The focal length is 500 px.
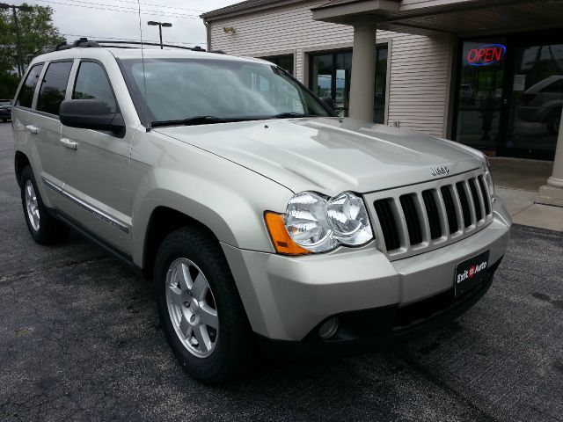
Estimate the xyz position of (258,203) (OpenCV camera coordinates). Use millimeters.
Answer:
(-98, -31, 2086)

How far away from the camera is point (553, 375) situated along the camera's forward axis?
2666mm

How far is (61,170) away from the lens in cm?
391

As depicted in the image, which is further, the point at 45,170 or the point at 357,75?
the point at 357,75

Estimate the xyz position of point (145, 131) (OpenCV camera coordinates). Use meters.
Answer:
(-0.77, -0.45, 2.82)

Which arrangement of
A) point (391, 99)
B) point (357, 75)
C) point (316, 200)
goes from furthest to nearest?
point (391, 99), point (357, 75), point (316, 200)

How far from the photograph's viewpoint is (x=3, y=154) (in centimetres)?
1348

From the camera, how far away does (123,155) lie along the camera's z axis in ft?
9.64

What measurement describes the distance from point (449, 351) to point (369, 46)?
6951 mm

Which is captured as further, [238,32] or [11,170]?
[238,32]

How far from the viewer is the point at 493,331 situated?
125 inches

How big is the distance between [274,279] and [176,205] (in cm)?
73

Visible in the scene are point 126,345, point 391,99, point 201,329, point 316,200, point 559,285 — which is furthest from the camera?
point 391,99

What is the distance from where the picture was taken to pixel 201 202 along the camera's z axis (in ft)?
7.45

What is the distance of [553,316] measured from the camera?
3373 millimetres

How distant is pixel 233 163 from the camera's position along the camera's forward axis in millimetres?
2299

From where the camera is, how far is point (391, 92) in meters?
11.8

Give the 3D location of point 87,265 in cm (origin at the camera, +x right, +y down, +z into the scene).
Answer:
(-172, 48, 438)

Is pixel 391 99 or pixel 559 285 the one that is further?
pixel 391 99

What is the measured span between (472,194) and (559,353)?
3.59 ft

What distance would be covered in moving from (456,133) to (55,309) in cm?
976

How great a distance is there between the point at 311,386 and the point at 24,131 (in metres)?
3.77

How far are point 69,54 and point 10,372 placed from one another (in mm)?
2486
